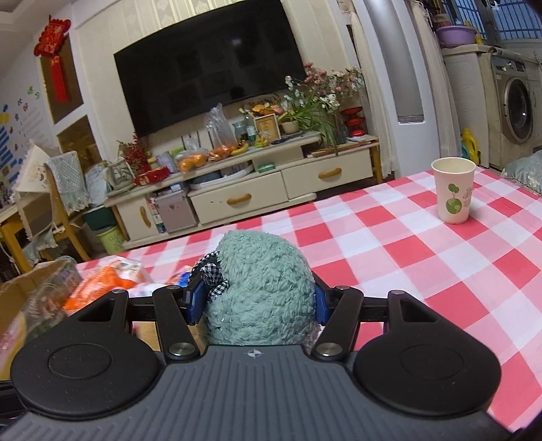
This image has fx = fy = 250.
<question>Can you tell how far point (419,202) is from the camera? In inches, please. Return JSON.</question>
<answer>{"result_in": 12.8}</answer>
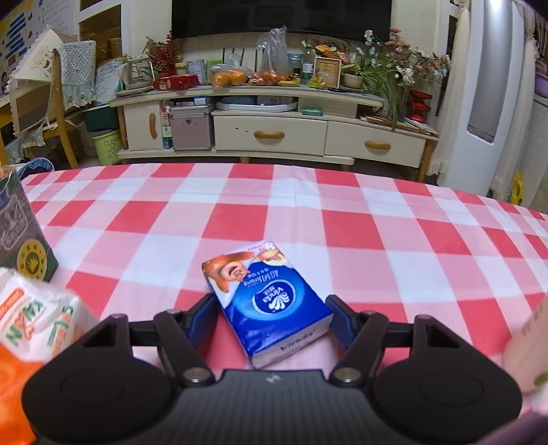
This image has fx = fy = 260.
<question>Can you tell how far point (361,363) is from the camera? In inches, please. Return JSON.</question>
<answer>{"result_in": 2.5}</answer>
